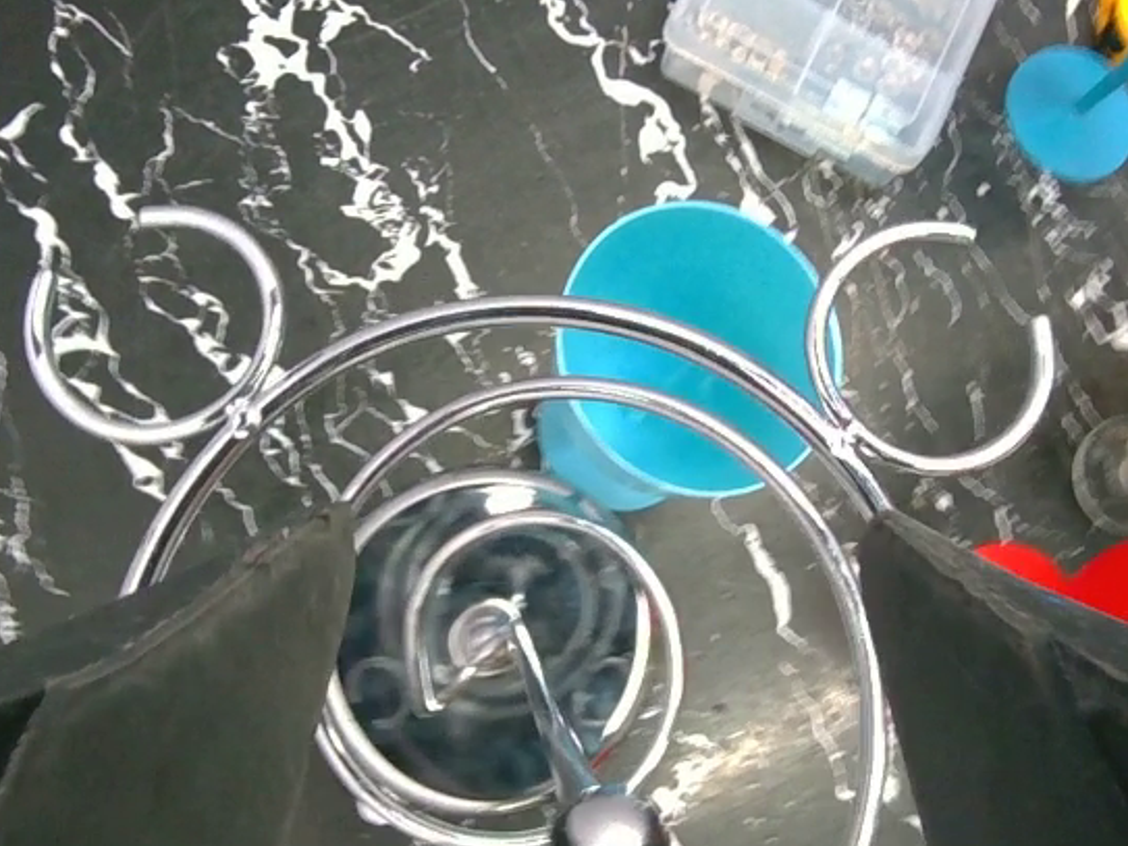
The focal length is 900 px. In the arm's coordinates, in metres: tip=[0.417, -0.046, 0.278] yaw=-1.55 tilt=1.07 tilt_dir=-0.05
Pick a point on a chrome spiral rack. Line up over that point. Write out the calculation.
Chrome spiral rack: at (470, 655)
Going straight down, the gripper lands at: (533, 568)
Gap right in the image ≈ -0.025 m
Gap up in the image ≈ -0.036 m
Image right, in the arm's axes = (cos(yaw), sin(yaw)) = (cos(-1.55), sin(-1.55)) = (0.021, -1.000)
Image up, in the arm's axes = (-sin(yaw), cos(yaw)) = (1.000, 0.021)
Move = gap right * image right + gap up * image up = -0.025 * (0.021, -1.000) + (-0.036) * (1.000, 0.021) = (-0.037, 0.024) m
New position = tip + move = (0.417, -0.046) + (-0.037, 0.024) = (0.380, -0.022) m
Distance to move = sqrt((-0.037)^2 + 0.024^2) = 0.044 m
Already lined up (within 0.02 m)? 0.044 >= 0.02, so no
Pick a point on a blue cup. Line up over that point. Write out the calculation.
Blue cup: at (686, 260)
Going straight down, the gripper lands at: (533, 568)
Gap right in the image ≈ 0.040 m
Gap up in the image ≈ 0.092 m
Image right, in the arm's axes = (cos(yaw), sin(yaw)) = (cos(-1.55), sin(-1.55)) = (0.021, -1.000)
Image up, in the arm's axes = (-sin(yaw), cos(yaw)) = (1.000, 0.021)
Move = gap right * image right + gap up * image up = 0.040 * (0.021, -1.000) + 0.092 * (1.000, 0.021) = (0.093, -0.038) m
New position = tip + move = (0.417, -0.046) + (0.093, -0.038) = (0.510, -0.084) m
Distance to move = sqrt(0.093^2 + (-0.038)^2) = 0.100 m
Already lined up (within 0.02 m)? 0.100 >= 0.02, so no
